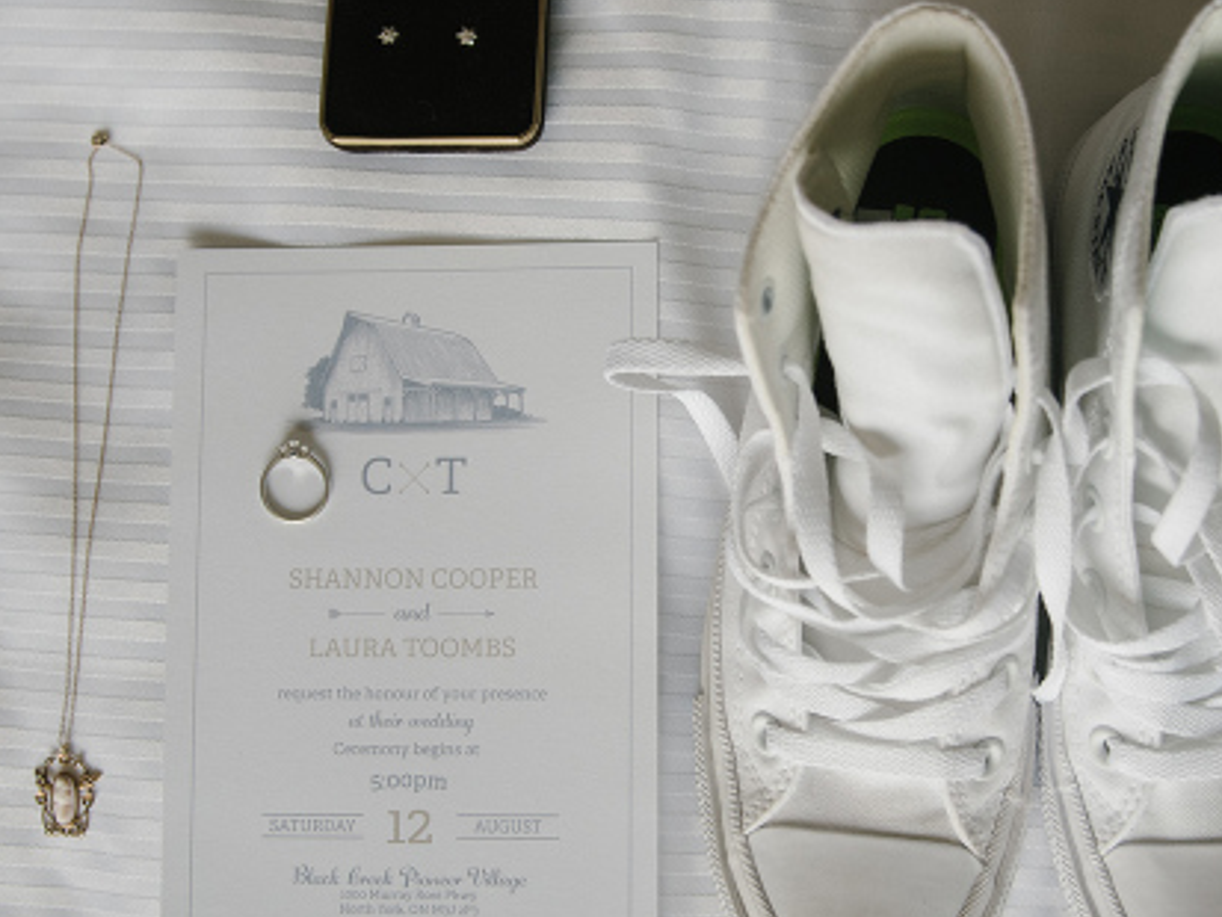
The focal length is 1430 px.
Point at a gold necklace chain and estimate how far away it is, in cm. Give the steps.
Position in the image: (66, 761)
Edge pixels: (60, 832), (107, 134)
Size in the image = √((107 − 60)² + (832 − 134)²) = 700 px
True size ≈ 17.6 cm
Depth = focal length × true size ÷ size in the image = 1430 × 17.6 ÷ 700 = 36.0 cm
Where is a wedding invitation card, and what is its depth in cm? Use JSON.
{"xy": [412, 634], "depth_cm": 35.9}
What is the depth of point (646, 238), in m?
0.364
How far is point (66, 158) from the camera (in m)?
0.377
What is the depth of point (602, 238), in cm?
36.5
